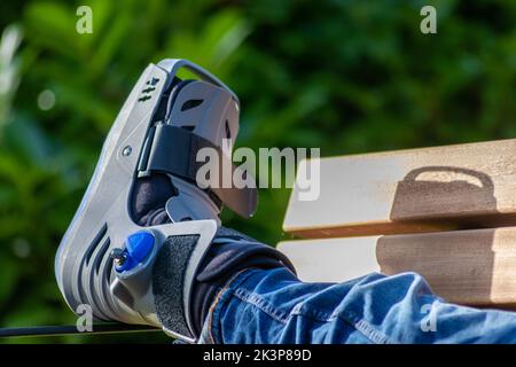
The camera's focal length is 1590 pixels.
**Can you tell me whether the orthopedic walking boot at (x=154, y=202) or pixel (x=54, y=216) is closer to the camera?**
orthopedic walking boot at (x=154, y=202)

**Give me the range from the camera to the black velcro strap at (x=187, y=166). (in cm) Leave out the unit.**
183.6

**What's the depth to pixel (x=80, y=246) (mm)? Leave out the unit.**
1791

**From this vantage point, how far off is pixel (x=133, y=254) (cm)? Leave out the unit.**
169.7

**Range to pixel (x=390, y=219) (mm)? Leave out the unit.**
1815

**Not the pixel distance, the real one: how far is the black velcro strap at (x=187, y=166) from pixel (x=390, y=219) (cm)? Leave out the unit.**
24.2

